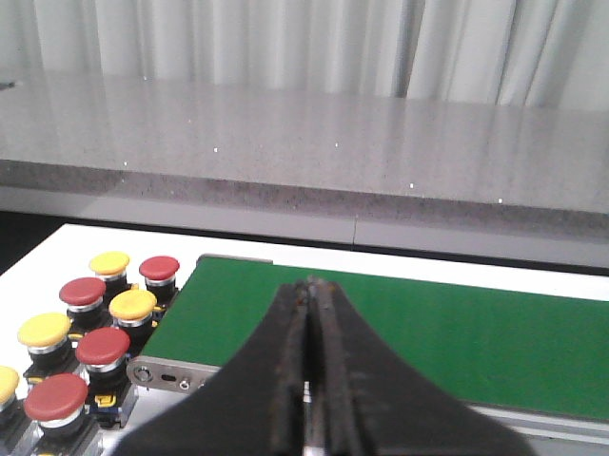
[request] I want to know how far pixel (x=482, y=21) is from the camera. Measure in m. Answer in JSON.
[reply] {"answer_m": 1.133}
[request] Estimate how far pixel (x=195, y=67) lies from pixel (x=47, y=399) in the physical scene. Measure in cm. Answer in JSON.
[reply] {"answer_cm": 95.3}
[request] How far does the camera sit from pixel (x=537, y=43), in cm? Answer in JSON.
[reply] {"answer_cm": 113.7}
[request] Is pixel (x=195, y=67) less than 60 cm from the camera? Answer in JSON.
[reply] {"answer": false}
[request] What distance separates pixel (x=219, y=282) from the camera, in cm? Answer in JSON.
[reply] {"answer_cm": 45.1}
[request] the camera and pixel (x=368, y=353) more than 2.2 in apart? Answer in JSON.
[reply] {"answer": true}
